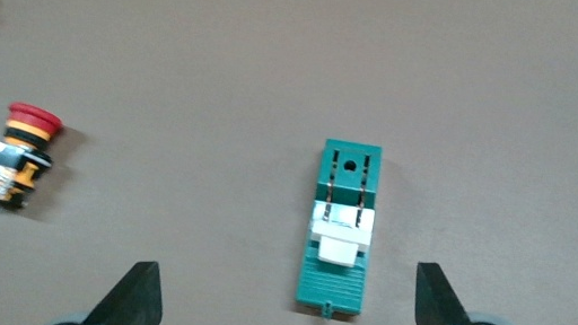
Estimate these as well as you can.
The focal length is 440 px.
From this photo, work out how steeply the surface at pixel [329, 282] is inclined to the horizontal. 2 degrees.
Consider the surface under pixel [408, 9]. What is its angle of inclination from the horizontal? 0 degrees.
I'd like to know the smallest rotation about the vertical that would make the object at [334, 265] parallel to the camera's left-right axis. 78 degrees.
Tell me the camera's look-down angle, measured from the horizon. 68 degrees.
